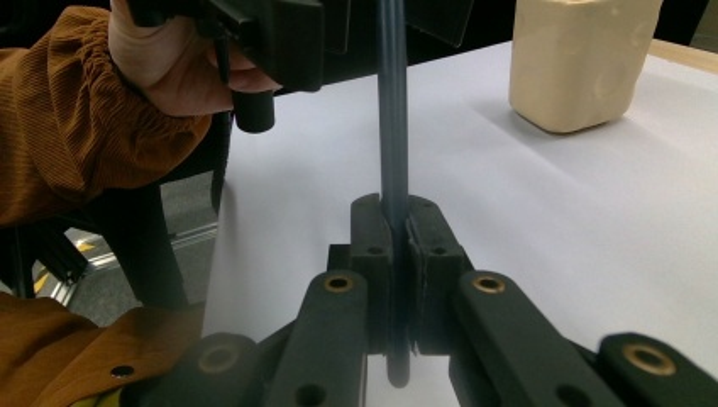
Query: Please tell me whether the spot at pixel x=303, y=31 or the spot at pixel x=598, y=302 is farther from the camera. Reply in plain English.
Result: The spot at pixel x=598, y=302 lies farther out.
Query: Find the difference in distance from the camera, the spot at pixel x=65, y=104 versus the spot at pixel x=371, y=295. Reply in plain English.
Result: Something like 19.8 cm.
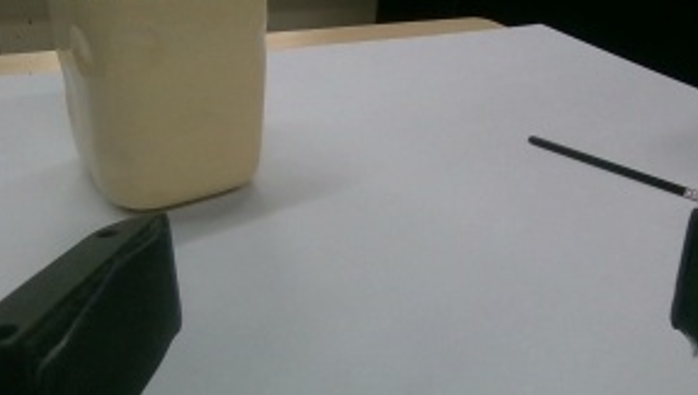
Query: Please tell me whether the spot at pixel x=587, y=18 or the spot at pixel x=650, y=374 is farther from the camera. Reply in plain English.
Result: The spot at pixel x=587, y=18 lies farther out.
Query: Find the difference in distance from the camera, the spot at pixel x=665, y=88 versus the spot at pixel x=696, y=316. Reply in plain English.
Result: Something like 46.8 cm.
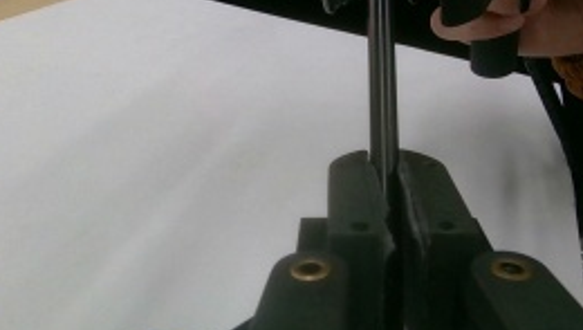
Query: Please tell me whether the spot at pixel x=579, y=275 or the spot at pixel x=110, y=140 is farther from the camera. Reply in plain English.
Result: The spot at pixel x=110, y=140 lies farther out.
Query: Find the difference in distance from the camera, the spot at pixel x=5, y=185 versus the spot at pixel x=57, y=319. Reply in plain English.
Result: Something like 6.6 cm.
